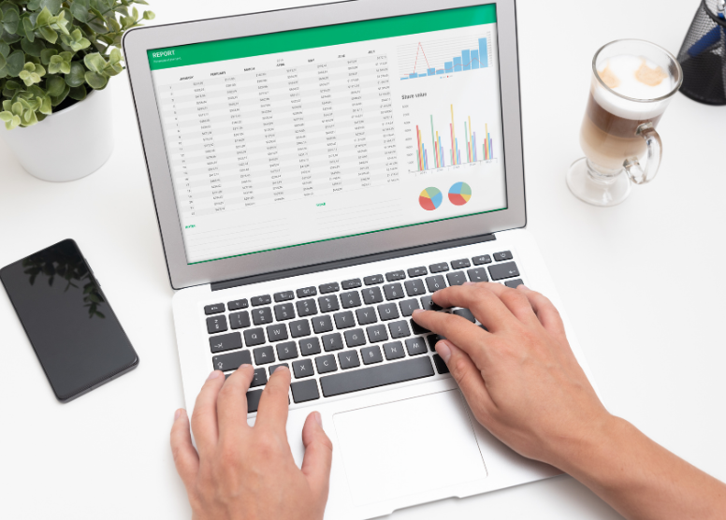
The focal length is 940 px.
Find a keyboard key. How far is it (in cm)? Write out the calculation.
Pixel: (376, 376)
Edge pixels: (321, 387), (431, 365)
Apparent size = sqrt((431 - 321)^2 + (387 - 365)^2) = 112 px
Real size ≈ 9.0 cm
Depth = focal length * real size / apparent size = 940 * 9.0 / 112 = 75.5 cm
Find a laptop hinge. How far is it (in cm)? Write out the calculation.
Pixel: (349, 262)
Edge pixels: (211, 287), (495, 237)
Apparent size = sqrt((495 - 211)^2 + (287 - 237)^2) = 288 px
Real size ≈ 25.1 cm
Depth = focal length * real size / apparent size = 940 * 25.1 / 288 = 81.9 cm
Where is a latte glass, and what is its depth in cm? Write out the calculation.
Pixel: (623, 120)
Edge pixels: (597, 204), (646, 41)
Apparent size = sqrt((646 - 597)^2 + (204 - 41)^2) = 170 px
Real size ≈ 15.2 cm
Depth = focal length * real size / apparent size = 940 * 15.2 / 170 = 84.0 cm
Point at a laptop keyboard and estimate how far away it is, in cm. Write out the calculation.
Pixel: (344, 329)
Edge pixels: (212, 360), (521, 281)
Apparent size = sqrt((521 - 212)^2 + (360 - 281)^2) = 319 px
Real size ≈ 26.1 cm
Depth = focal length * real size / apparent size = 940 * 26.1 / 319 = 76.9 cm
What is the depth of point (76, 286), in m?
0.814
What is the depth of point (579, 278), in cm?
84.2
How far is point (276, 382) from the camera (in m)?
0.728
